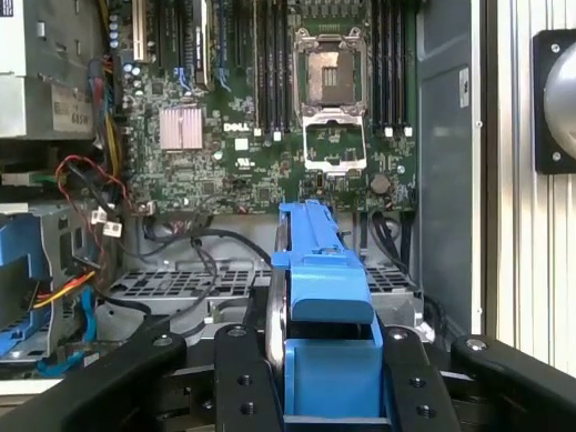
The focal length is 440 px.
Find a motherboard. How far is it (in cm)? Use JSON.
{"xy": [264, 51], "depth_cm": 46.1}
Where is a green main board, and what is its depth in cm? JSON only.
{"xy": [242, 171], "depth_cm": 47.0}
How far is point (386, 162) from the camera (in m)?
0.47
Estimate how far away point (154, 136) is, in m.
0.47
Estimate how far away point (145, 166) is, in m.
0.47
